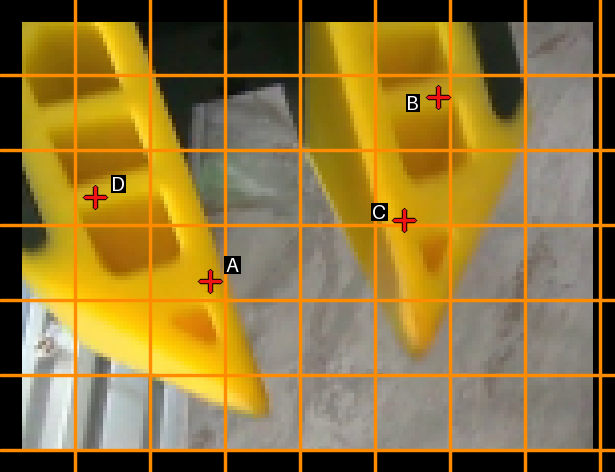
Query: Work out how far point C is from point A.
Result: roughly 28 mm
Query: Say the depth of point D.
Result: roughly 101 mm
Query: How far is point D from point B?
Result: roughly 49 mm
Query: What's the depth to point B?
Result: roughly 109 mm
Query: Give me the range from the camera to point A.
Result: roughly 102 mm
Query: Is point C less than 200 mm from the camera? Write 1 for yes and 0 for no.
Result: 1
